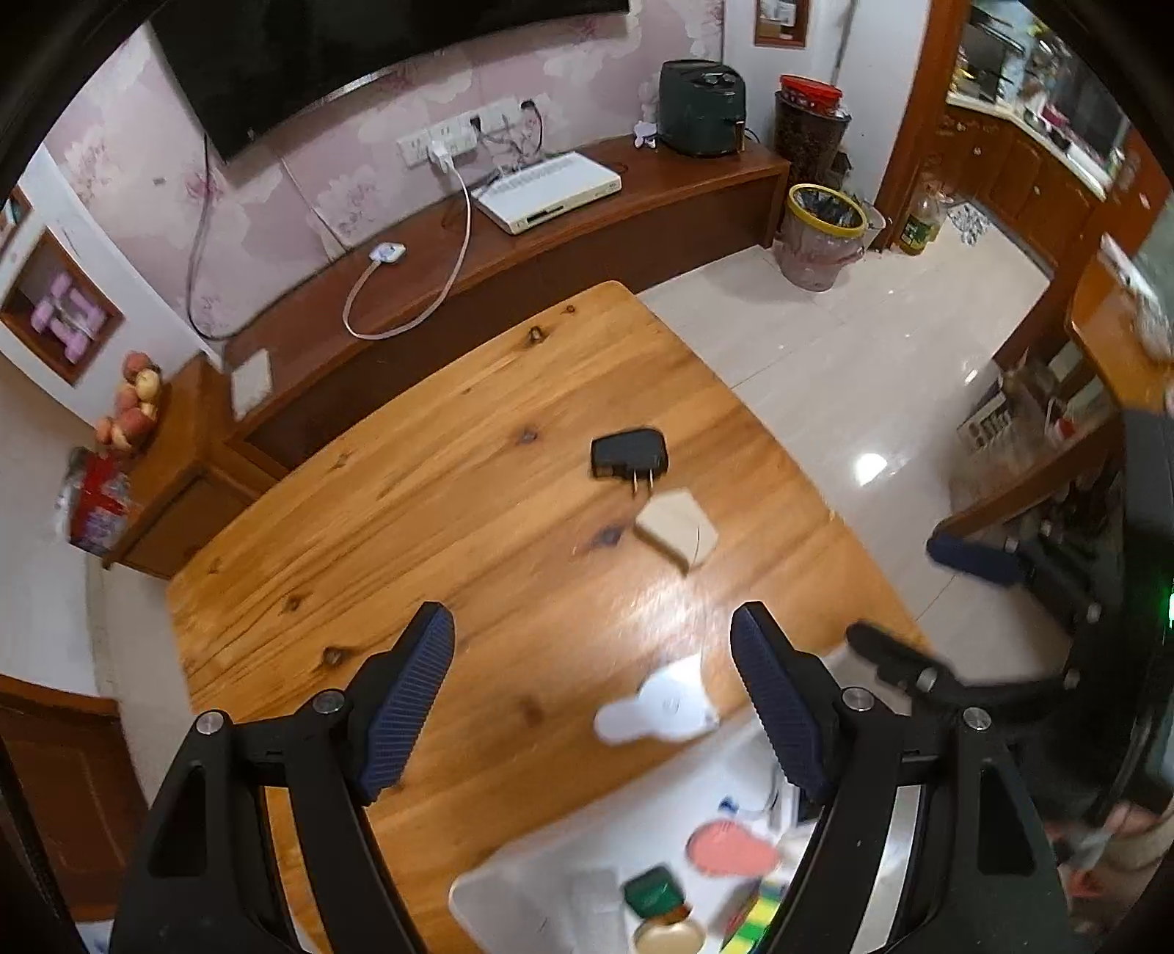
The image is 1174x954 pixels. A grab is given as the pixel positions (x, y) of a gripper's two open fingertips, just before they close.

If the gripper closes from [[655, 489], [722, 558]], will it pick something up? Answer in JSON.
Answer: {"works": true}

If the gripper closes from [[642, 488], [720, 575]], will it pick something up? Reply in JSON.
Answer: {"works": true}

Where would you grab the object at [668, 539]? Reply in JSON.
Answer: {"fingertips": [[653, 562], [704, 498]]}

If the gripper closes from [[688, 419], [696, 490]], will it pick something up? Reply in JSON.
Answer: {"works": false, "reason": "misses"}

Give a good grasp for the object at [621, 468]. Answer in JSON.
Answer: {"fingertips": [[624, 426], [635, 498]]}

